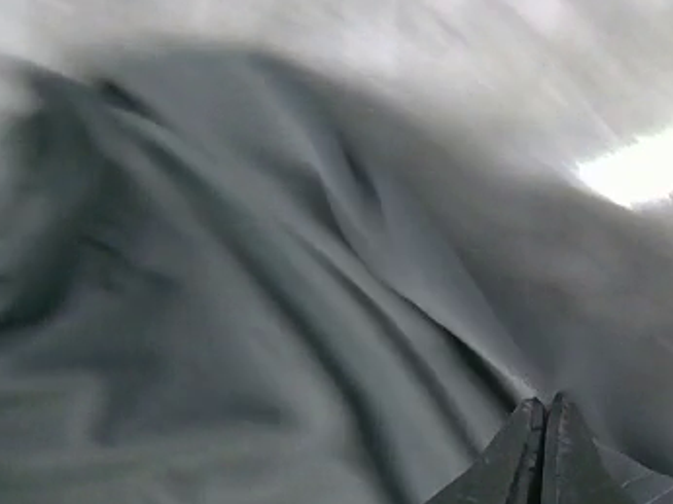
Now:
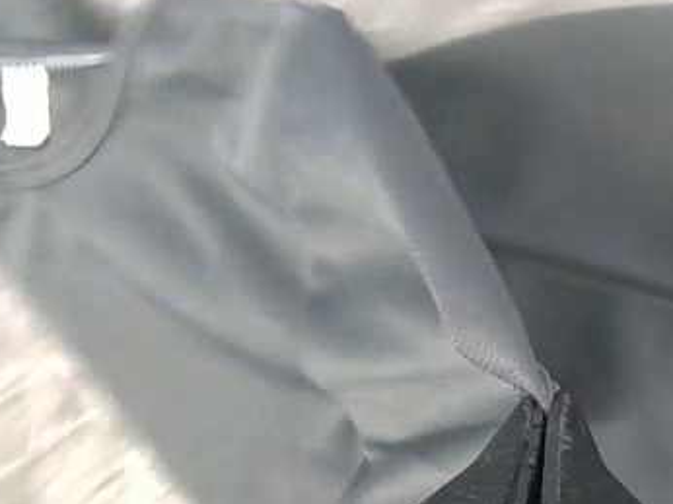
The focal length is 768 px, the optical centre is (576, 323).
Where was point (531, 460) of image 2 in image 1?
on the gripper
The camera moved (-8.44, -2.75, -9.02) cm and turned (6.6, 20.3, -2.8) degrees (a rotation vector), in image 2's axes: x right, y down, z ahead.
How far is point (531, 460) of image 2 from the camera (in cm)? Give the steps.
Match in image 1: it moves with the camera, so can't triangulate
Estimated depth ≈ 11.0 cm
